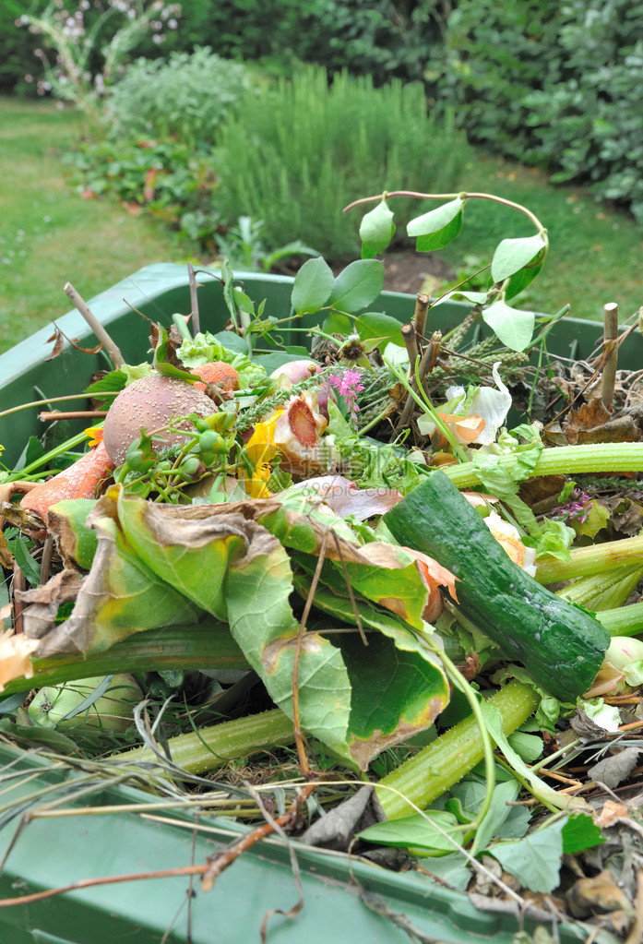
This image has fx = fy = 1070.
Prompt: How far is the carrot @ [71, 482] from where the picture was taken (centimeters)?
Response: Around 67.9 centimeters.

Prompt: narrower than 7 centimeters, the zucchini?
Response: yes

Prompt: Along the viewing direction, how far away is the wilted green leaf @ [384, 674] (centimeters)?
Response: Around 58.3 centimeters.

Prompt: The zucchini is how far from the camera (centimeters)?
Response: Around 61.0 centimeters.

